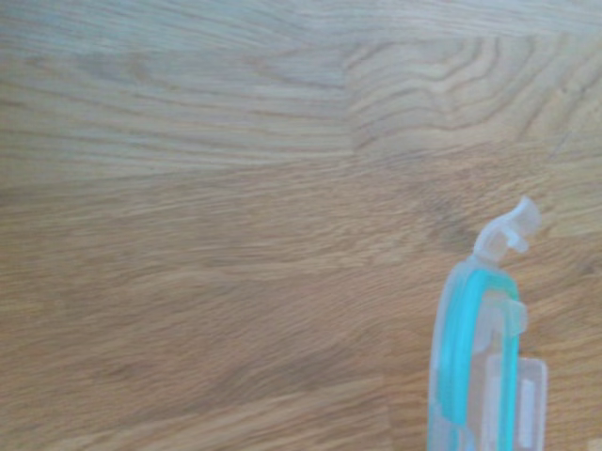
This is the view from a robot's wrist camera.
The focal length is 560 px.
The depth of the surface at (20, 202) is 221 mm.
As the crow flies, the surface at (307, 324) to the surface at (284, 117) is 92 mm.
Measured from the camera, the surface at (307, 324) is 247 mm away.
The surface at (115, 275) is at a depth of 229 mm.
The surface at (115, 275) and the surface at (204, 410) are 67 mm apart.
